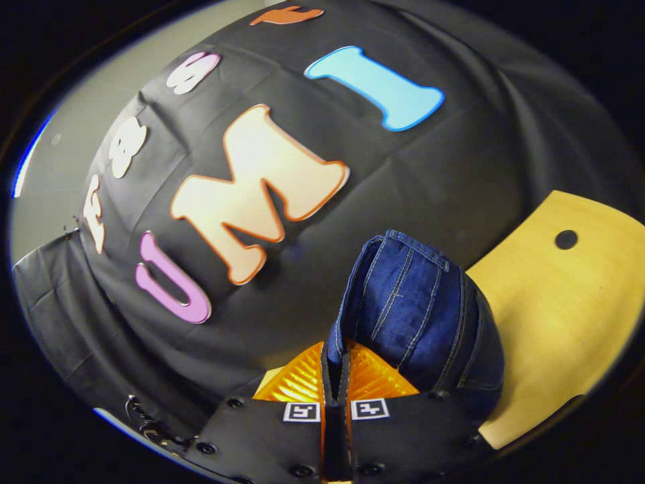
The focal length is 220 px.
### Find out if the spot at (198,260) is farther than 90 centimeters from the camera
no

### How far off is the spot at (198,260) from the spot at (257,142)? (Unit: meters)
0.290 meters

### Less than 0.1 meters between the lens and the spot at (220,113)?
no

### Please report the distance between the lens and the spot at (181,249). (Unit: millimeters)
390 millimeters

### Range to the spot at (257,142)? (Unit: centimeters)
32.5 centimeters

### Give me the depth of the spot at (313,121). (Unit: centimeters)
31.8 centimeters

